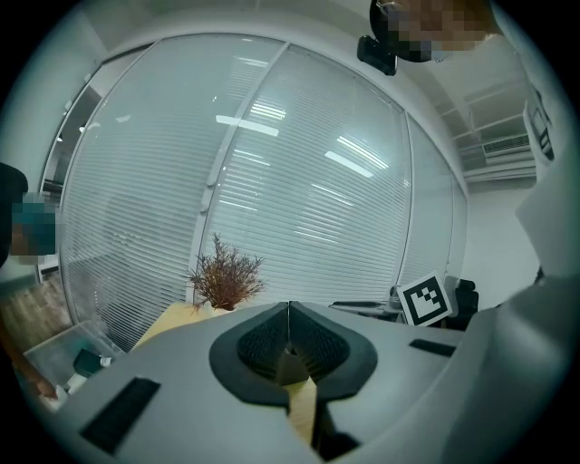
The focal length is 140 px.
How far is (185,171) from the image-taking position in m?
0.42

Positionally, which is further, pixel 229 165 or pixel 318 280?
pixel 318 280

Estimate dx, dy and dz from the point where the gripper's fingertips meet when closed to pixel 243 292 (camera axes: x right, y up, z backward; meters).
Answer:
(-0.157, -0.134, -0.286)

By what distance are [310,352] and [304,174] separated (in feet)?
1.91

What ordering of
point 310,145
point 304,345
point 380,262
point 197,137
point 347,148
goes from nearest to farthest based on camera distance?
point 304,345 → point 197,137 → point 310,145 → point 347,148 → point 380,262

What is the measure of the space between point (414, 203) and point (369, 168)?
47.2 cm

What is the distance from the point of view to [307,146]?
1.810 ft

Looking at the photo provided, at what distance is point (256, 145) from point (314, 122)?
0.32m

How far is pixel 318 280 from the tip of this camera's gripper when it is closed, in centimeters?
51.8

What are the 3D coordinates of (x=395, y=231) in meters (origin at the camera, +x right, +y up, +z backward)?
(0.633, 0.006, -0.711)

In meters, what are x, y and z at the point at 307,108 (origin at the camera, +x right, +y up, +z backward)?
(0.084, 0.628, -0.546)

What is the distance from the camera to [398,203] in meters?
0.71

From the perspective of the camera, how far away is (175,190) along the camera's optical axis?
0.41 meters

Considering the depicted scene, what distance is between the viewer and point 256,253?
518 mm

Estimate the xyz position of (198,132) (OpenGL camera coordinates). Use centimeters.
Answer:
(-37.6, 40.5, -41.7)

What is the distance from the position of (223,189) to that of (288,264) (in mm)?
388

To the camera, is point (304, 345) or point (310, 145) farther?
point (310, 145)

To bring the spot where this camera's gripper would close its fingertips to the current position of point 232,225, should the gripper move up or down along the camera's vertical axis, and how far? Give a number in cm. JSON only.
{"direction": "up", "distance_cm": 8.1}

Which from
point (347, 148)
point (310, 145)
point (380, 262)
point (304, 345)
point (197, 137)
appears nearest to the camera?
point (304, 345)

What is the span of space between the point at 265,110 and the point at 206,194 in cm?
46.3

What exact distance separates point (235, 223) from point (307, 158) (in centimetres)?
41.1

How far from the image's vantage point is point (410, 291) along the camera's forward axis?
0.15 m

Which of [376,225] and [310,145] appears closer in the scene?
[310,145]

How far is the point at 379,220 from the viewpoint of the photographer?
2.199 ft

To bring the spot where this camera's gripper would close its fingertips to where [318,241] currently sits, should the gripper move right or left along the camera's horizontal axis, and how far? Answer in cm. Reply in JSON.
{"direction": "right", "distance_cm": 11.0}

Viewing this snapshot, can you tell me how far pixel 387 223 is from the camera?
0.69m

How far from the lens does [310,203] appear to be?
22.22 inches
